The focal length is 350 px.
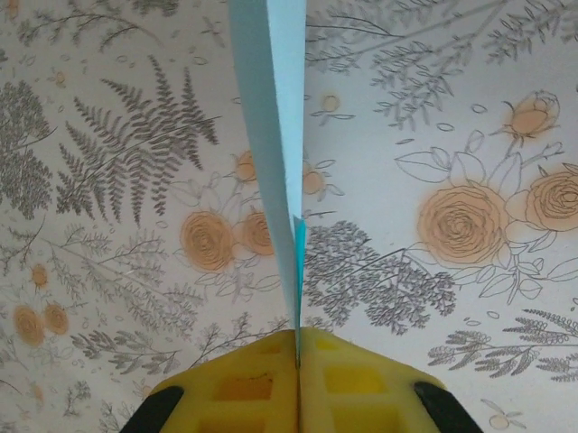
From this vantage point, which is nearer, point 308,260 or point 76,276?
point 308,260

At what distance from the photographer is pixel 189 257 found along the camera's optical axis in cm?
23.2

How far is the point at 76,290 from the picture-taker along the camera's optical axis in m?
0.28

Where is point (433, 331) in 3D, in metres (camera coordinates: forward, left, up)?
(0.182, -0.074, -0.060)

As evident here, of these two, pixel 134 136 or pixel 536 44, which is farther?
pixel 134 136

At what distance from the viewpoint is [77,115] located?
0.25 metres

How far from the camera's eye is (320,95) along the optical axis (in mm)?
183

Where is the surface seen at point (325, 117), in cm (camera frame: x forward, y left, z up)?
(18.4, -1.8, 5.2)

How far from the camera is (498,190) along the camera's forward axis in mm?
161

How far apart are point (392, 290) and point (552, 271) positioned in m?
0.07

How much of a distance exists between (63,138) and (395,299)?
25.5 centimetres

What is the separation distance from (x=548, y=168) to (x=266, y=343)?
0.482 feet

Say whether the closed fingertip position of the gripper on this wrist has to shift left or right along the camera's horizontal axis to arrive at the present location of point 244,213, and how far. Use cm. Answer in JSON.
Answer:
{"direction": "left", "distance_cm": 3.1}

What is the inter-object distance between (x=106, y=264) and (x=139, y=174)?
7.9 centimetres

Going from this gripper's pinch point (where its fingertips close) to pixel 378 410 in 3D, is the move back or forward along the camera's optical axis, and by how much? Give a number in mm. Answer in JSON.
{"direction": "back", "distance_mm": 35}

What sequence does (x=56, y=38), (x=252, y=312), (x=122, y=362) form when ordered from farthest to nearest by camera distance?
1. (x=122, y=362)
2. (x=56, y=38)
3. (x=252, y=312)

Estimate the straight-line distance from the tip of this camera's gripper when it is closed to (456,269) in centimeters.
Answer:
11.3

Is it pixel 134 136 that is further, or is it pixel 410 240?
pixel 134 136

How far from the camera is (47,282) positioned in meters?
0.29

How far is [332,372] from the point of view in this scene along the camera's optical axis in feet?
0.23

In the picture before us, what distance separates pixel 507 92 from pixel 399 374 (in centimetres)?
14.2

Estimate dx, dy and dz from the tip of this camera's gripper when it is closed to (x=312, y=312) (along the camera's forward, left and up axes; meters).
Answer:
(0.113, -0.010, -0.022)

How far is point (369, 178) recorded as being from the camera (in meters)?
0.18

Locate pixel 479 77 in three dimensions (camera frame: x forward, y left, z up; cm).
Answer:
(15.6, -8.4, 6.3)

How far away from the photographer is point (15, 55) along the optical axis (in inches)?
10.24

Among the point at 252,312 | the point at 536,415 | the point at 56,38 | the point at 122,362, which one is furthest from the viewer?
the point at 122,362

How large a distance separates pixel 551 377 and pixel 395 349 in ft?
0.24
